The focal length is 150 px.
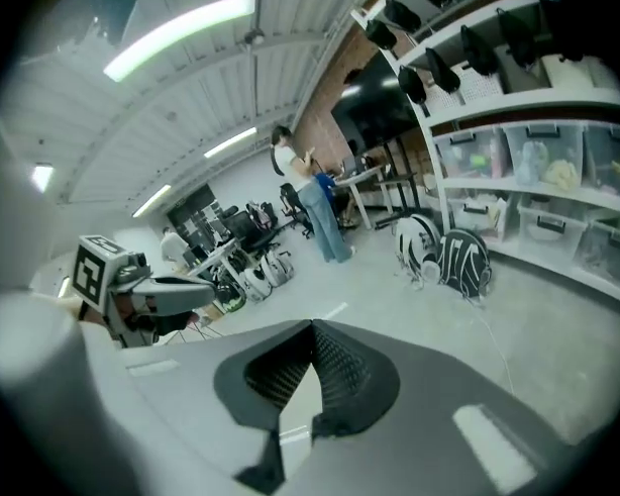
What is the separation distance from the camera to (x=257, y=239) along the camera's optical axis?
2529 mm

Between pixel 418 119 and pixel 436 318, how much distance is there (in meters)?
1.265

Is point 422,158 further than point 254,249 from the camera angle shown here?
No

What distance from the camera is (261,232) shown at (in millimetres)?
2623

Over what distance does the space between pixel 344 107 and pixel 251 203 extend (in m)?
2.492

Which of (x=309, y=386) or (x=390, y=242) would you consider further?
(x=390, y=242)

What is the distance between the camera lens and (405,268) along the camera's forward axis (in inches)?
46.17

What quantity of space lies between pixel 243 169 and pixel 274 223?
1.946 m

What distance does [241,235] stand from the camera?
2.432m

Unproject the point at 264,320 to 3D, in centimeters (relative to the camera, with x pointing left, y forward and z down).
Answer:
(49.3, 150.8, 78.0)

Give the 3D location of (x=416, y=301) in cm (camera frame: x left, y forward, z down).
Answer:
(-72.7, 88.2, 37.0)

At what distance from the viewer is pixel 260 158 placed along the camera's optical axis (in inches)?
162.16

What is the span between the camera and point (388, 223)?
6.363 ft

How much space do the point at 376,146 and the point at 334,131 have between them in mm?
1406

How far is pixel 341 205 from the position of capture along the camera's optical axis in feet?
6.984

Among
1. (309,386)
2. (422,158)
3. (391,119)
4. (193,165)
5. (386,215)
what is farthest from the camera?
(193,165)

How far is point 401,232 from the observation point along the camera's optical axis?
105.0cm

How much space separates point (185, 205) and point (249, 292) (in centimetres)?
448.5

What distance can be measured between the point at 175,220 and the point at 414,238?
6.231m

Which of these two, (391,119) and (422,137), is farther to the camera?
(422,137)

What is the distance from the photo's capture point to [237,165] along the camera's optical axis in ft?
13.243

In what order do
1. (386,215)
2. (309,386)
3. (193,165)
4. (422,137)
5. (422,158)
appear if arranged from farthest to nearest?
(193,165)
(386,215)
(422,158)
(422,137)
(309,386)

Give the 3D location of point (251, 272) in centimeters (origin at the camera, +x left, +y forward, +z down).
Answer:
(73.0, 183.6, 30.6)
